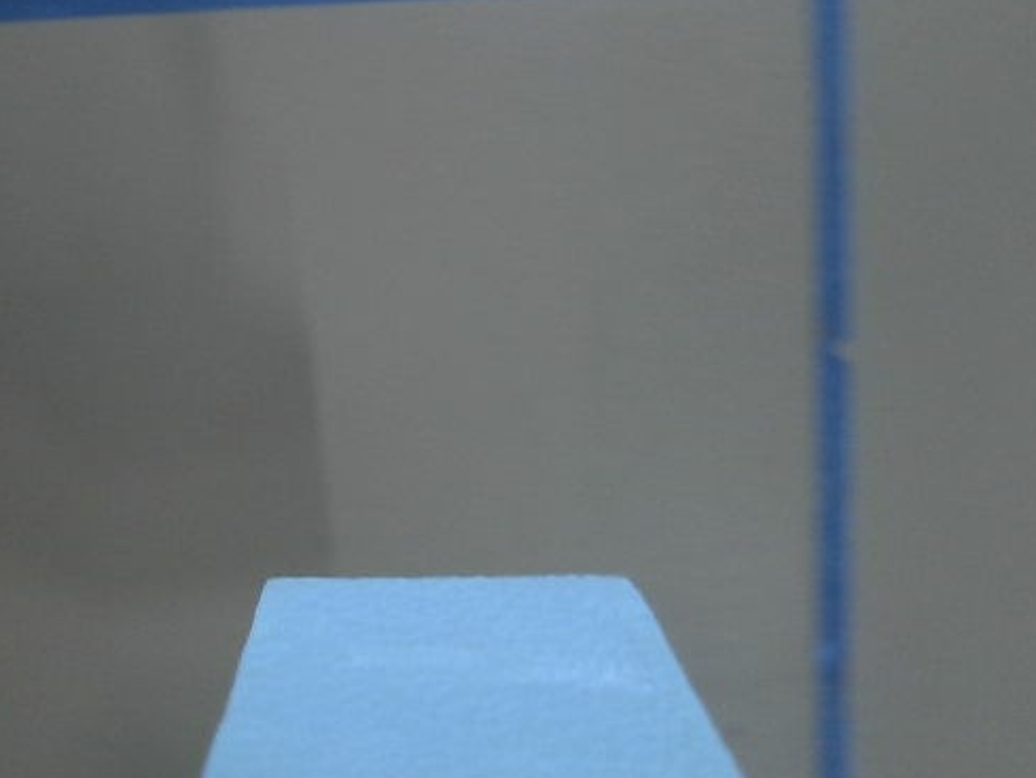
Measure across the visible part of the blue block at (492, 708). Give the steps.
Physical size ≈ 6.8 cm
Opposite edges: (227, 708), (706, 708)
Size in the image = 706 - 227 = 479 px
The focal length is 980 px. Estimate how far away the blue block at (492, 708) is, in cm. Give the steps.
Distance = focal length * physical size / size in the image = 980 * 6.8 / 479 = 13.9 cm
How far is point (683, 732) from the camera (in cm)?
13.5
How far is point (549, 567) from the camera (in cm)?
25.9
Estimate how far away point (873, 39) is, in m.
0.258
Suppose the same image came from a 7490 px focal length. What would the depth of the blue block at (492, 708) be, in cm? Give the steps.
Distance = focal length * physical size / size in the image = 7490 * 6.8 / 479 = 106.3 cm
